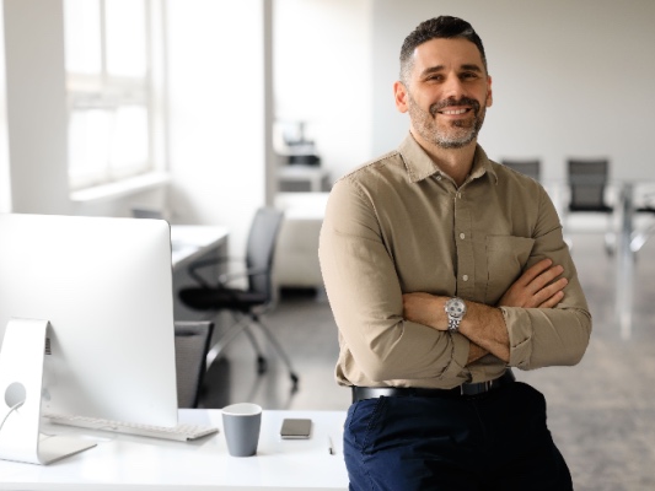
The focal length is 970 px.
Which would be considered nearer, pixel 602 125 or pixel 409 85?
pixel 409 85

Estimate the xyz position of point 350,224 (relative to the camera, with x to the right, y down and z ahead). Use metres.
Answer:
(0.05, -0.05, 2.25)

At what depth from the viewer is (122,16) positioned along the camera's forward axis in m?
7.20

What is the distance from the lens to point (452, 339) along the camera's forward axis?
222 centimetres

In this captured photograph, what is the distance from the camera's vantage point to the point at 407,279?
2.28m

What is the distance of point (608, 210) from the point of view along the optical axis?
10432mm

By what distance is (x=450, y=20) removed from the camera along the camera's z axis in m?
2.32

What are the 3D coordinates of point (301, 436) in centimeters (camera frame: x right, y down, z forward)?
(-7, 48, 245)

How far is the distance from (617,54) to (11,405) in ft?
39.4

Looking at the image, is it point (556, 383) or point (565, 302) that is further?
point (556, 383)

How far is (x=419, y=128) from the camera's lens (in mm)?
2337

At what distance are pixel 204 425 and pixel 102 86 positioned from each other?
4508mm

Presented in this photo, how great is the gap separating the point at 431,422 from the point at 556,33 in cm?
1171

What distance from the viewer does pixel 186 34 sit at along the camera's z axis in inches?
311

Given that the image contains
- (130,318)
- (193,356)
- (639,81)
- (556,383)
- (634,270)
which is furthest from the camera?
(639,81)

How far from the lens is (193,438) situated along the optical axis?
2433 mm

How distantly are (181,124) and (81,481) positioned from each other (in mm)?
6058

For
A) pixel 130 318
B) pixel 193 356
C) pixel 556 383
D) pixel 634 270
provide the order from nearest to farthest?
pixel 130 318 < pixel 193 356 < pixel 556 383 < pixel 634 270

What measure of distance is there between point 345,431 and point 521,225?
678 millimetres

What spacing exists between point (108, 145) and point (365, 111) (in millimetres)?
7147

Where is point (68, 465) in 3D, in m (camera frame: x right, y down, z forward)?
(-0.60, 0.51, 2.25)

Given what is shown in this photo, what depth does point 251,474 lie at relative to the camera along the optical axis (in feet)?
7.21
